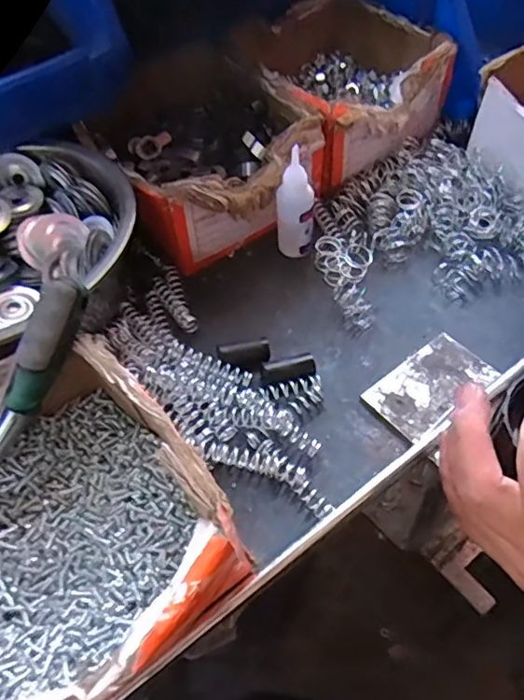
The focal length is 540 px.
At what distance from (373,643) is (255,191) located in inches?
26.74

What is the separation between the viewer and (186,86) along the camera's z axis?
434 mm

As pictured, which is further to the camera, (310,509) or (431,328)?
(431,328)

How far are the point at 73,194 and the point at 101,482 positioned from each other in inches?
7.54

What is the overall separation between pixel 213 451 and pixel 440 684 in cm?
64.2

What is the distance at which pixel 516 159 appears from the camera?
37.3 cm

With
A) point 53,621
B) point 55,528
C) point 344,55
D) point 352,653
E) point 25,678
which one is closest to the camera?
point 25,678

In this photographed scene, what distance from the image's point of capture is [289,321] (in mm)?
370

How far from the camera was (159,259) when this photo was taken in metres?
0.39

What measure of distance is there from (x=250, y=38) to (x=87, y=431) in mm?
360

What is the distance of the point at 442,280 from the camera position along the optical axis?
371 millimetres

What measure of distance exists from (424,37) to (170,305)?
0.938ft

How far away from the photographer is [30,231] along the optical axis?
346 millimetres

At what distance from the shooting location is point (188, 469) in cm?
22.6

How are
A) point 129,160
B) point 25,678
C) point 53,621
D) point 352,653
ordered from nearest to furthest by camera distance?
point 25,678, point 53,621, point 129,160, point 352,653

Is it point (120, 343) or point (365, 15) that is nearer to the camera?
point (120, 343)

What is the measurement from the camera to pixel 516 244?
37.8cm

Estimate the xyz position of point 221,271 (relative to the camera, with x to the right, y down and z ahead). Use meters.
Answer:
(-0.029, -0.057, 0.394)

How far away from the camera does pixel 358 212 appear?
1.337 ft

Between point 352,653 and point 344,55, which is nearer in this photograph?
point 344,55

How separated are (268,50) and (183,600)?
450mm

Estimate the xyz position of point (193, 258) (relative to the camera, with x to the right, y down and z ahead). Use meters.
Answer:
(-0.048, -0.064, 0.382)

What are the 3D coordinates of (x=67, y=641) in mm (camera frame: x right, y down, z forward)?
(-85, 128, 239)
